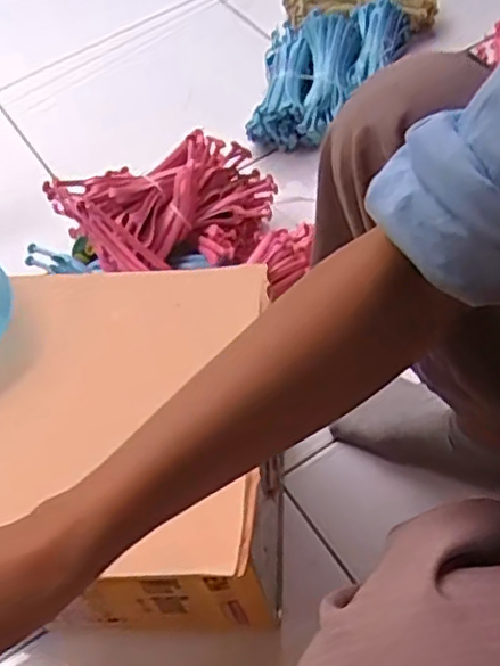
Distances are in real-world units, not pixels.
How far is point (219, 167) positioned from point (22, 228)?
1.996 ft

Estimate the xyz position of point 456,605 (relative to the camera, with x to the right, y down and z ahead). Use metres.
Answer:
(0.072, 0.095, 0.247)

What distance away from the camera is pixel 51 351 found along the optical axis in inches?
20.94

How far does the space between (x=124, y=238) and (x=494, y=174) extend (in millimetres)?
576

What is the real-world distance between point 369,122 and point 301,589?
0.409 metres

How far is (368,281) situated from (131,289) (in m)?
0.262

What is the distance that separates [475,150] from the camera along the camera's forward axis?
290 mm

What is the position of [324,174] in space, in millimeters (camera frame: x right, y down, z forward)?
(52, -111, 524)

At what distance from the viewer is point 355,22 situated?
993 millimetres

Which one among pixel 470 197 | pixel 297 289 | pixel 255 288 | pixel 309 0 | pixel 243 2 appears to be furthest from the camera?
pixel 243 2

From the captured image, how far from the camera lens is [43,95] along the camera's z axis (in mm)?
1151

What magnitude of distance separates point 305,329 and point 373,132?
161 millimetres

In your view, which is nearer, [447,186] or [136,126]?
[447,186]

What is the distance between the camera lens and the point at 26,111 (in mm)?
1162

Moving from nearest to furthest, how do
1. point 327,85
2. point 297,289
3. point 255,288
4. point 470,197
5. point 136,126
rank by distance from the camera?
1. point 470,197
2. point 297,289
3. point 255,288
4. point 327,85
5. point 136,126

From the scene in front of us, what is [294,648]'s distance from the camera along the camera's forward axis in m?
0.607

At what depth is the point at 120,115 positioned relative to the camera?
4.344ft

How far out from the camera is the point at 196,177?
0.836 m

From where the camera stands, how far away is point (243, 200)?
0.854 metres

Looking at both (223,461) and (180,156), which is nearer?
(223,461)

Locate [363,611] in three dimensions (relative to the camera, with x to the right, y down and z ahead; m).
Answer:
(0.041, 0.100, 0.255)

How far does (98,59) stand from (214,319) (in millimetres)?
777

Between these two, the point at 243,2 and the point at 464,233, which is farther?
the point at 243,2
